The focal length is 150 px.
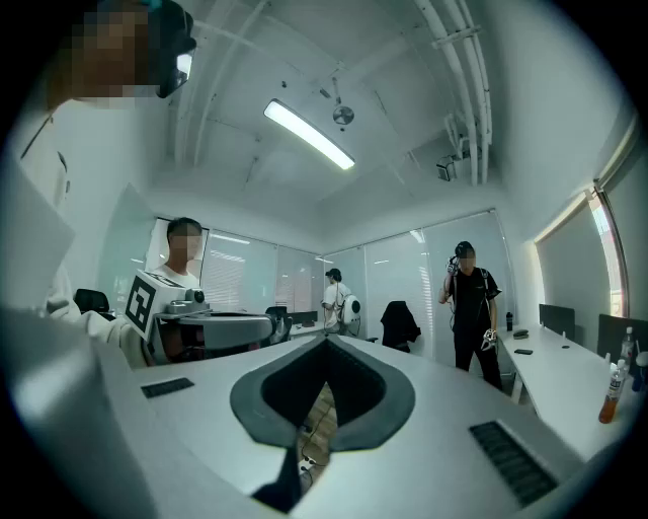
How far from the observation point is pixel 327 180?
314.2cm

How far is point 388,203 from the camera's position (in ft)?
9.209

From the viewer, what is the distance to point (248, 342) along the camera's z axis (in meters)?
0.145

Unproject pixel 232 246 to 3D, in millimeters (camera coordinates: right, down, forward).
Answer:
(-1560, -227, 2292)

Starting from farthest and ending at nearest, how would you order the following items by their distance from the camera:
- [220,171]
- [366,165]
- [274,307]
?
[366,165]
[220,171]
[274,307]

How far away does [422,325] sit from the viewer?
2017 mm

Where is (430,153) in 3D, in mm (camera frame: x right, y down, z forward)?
(1918, -1991, 2208)

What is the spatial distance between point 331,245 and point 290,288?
142.4cm

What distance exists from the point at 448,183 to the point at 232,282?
389.9cm

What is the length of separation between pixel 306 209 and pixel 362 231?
4.868 feet

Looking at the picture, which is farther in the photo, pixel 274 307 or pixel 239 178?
pixel 239 178

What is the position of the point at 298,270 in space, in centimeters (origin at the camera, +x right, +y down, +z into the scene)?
(-60.9, 19.8, 316.0)

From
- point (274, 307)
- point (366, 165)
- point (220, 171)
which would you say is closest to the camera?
point (274, 307)

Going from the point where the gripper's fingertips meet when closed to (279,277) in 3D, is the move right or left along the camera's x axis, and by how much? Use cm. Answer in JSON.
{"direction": "left", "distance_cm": 89.1}

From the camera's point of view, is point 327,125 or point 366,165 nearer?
point 327,125

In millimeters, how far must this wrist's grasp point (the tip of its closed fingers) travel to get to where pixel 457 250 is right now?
1742

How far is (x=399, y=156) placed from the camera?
97.41 inches

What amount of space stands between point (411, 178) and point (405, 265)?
5.430 feet

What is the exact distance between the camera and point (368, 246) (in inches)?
117.37

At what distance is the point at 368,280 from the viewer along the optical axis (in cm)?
284.8

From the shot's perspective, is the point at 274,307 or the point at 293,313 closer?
the point at 274,307

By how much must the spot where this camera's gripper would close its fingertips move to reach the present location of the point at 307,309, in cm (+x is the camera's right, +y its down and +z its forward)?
(-41.9, 98.0, 304.2)

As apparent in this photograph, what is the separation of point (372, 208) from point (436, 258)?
161.7cm

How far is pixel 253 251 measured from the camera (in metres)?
2.545

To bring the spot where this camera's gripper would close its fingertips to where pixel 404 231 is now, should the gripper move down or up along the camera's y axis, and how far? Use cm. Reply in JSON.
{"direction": "up", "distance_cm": 56.0}

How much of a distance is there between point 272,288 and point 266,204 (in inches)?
65.35

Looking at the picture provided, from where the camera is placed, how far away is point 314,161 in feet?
8.513
